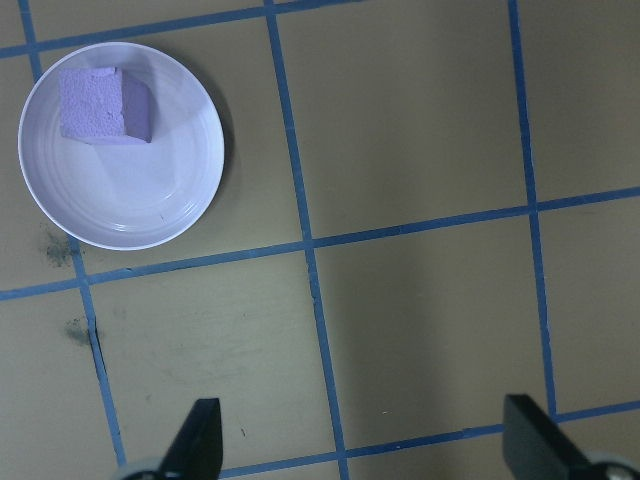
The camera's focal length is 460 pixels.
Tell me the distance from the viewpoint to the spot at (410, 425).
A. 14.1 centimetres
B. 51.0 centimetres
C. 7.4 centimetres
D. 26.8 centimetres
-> B
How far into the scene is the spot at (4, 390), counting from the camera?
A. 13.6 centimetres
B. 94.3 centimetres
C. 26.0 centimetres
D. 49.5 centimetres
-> D
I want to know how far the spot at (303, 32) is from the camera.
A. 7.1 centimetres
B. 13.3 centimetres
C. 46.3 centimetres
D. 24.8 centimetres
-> C
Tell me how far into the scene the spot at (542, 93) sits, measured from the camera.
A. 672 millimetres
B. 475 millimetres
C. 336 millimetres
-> B
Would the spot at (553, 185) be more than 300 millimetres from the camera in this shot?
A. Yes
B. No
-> A
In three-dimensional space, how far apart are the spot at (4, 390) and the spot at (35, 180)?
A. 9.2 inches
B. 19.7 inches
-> A
